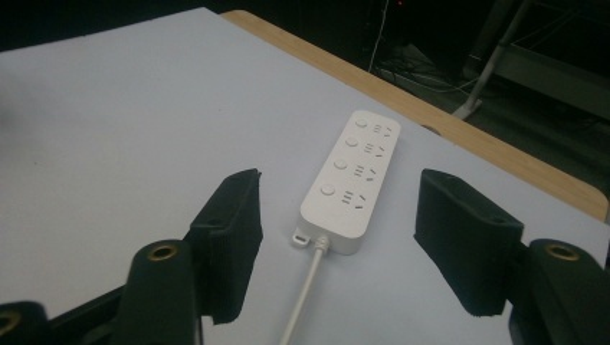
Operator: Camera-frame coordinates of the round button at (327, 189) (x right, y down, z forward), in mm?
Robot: (23, 17, 320)
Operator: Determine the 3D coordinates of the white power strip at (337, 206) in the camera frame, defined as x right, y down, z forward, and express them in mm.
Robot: (32, 34, 308)
